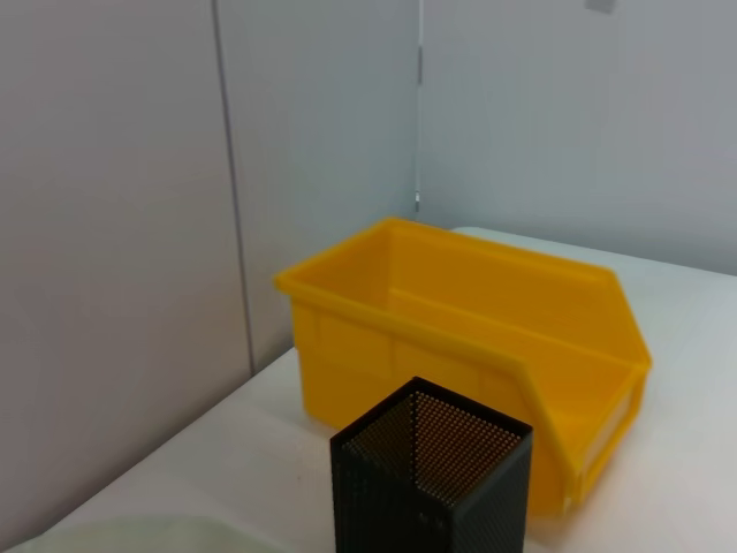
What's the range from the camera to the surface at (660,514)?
0.432 m.
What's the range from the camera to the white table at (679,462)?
0.474 m.
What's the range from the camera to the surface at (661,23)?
0.709 m.
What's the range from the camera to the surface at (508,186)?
0.843 m.
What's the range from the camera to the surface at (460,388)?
0.408 m.
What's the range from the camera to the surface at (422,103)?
0.846 m.
